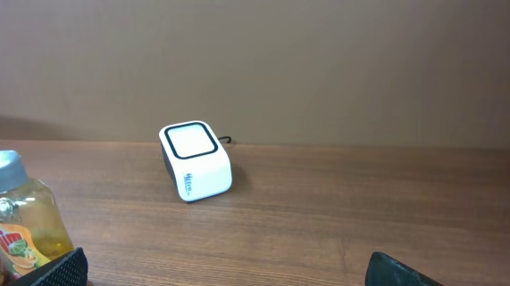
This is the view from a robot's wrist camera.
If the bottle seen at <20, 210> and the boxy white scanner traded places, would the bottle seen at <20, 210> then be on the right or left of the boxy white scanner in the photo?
right
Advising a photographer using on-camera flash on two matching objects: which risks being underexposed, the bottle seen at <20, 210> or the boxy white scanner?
the boxy white scanner
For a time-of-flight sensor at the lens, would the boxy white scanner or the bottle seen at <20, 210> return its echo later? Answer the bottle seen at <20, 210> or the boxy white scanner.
the boxy white scanner
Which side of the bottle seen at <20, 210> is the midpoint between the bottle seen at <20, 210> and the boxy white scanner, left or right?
right
